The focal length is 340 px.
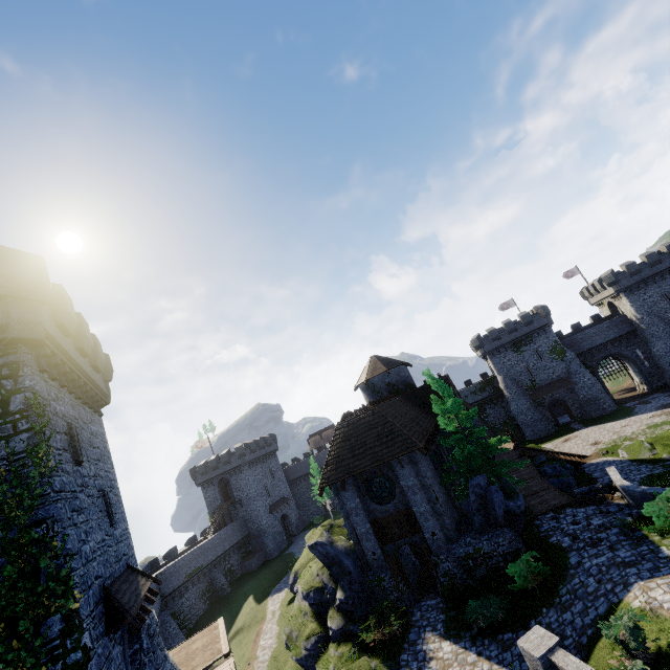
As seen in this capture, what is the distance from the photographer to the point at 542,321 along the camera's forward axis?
50344mm

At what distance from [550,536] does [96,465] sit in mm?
21711

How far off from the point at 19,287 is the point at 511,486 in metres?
23.9

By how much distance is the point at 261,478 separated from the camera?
184 feet

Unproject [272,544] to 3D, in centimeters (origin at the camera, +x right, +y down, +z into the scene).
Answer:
(-938, 3162, 5047)

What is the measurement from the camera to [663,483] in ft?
62.5

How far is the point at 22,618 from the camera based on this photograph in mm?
8570

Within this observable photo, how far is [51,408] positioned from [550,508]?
78.4ft

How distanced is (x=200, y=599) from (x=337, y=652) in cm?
3380

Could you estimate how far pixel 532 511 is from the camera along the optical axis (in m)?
19.2

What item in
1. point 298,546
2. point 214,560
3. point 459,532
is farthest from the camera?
point 298,546

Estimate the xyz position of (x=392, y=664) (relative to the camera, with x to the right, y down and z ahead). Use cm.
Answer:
(262, 1511, 1538)

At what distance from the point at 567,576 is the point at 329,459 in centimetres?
1294

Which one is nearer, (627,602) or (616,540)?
(627,602)

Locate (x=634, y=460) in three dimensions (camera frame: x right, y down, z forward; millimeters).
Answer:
(21823, 9103, 24375)

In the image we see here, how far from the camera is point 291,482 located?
65688 millimetres

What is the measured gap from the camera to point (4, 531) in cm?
904

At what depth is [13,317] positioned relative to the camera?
1060 centimetres

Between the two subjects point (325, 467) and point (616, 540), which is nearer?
point (616, 540)

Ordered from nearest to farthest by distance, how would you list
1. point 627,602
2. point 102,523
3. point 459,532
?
point 627,602 → point 102,523 → point 459,532

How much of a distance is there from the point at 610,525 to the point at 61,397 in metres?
23.8

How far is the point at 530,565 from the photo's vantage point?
49.3 ft

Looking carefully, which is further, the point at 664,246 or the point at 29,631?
the point at 664,246
